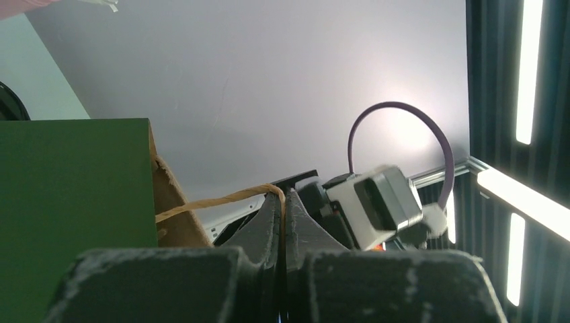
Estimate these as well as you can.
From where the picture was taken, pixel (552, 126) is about 1896 mm away.
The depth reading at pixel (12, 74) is 469 mm.
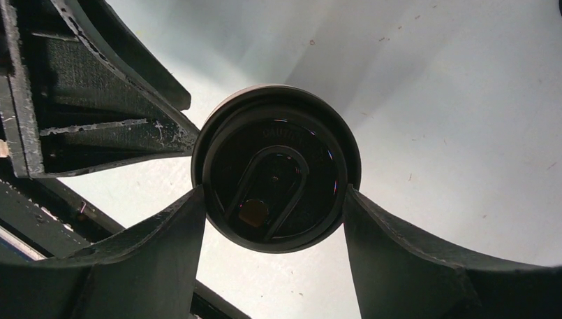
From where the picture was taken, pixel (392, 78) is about 253 mm away.
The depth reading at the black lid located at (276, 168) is 144 mm.
